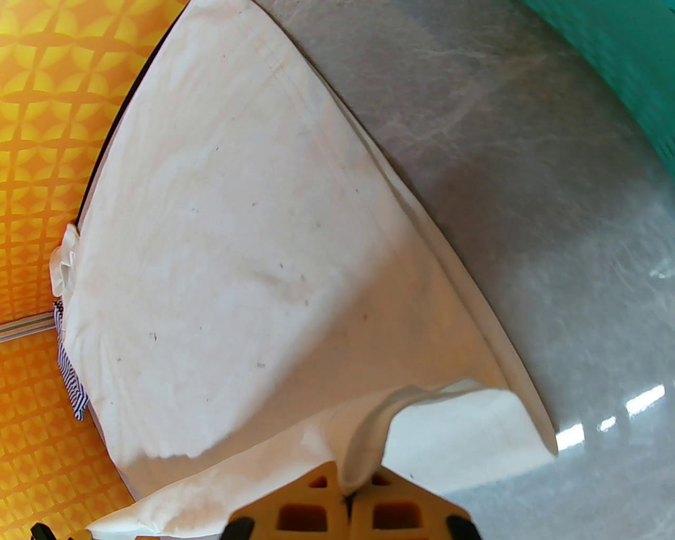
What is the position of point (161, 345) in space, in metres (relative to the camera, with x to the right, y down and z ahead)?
(-0.160, 0.052, 0.286)

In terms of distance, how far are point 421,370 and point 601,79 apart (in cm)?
15.5

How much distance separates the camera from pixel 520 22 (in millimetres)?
101

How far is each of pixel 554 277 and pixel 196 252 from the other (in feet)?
0.711

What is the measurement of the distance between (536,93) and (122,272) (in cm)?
37.6

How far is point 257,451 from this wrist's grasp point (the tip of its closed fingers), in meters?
0.168

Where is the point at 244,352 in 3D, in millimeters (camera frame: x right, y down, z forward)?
(-60, 41, 220)

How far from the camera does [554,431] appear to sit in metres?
0.124

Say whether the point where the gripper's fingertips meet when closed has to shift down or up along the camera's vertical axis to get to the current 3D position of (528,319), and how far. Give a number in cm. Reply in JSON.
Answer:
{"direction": "up", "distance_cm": 3.6}

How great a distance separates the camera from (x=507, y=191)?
125mm

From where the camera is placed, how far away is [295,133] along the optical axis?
0.173 meters

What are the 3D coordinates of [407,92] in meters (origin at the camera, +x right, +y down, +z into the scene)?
(0.030, -0.087, 0.137)

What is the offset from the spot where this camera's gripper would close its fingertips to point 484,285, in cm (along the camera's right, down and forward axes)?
(5.7, -5.0, 4.6)

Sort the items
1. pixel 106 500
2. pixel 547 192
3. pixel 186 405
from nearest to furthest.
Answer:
1. pixel 547 192
2. pixel 186 405
3. pixel 106 500

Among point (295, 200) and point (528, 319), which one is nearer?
point (528, 319)

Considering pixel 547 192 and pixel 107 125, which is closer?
pixel 547 192

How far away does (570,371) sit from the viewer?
118 millimetres

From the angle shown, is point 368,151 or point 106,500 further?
point 106,500

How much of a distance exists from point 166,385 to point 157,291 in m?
0.092

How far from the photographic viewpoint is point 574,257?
0.113 m

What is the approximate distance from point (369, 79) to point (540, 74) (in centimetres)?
8.0

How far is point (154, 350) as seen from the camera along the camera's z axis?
0.298 m

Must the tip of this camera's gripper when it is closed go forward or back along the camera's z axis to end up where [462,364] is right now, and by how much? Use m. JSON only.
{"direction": "forward", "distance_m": 0.055}

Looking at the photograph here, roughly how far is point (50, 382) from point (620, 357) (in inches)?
38.41

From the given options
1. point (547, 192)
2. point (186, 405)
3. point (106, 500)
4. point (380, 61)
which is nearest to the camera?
point (547, 192)

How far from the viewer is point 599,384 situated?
0.111m

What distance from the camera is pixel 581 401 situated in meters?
0.116
